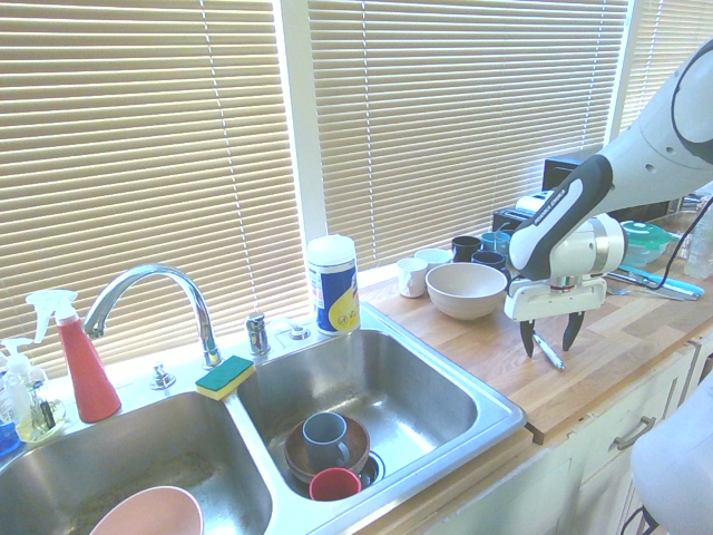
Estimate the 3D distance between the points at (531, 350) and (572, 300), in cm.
12.8
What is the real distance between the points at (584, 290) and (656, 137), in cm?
43.4
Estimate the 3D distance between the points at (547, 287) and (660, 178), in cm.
35.6
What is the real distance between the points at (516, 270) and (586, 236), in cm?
11.5
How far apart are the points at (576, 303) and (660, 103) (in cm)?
47.4
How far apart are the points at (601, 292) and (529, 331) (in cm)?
15.4
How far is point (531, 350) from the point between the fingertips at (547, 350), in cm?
4.7
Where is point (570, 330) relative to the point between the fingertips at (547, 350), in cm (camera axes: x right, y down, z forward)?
3.8, -4.5, -2.1
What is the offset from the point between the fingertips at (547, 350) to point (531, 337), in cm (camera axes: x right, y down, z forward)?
-4.7, -3.3, -3.6
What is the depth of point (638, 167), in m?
0.507
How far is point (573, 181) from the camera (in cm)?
58.0
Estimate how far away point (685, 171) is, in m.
0.478
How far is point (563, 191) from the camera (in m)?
0.597
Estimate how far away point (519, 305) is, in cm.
83.3
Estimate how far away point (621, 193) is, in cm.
53.2
